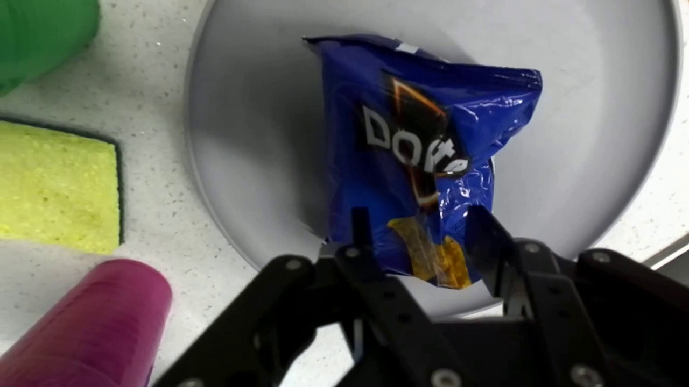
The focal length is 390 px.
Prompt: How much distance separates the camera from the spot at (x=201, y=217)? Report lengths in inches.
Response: 9.8 in.

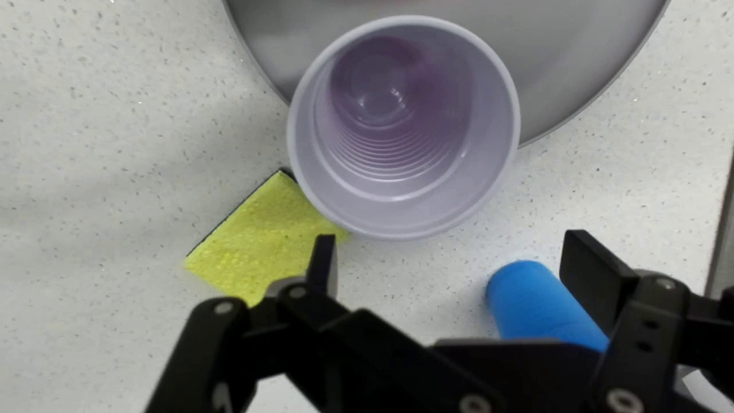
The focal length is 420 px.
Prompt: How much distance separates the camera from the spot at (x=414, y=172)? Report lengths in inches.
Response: 8.8 in.

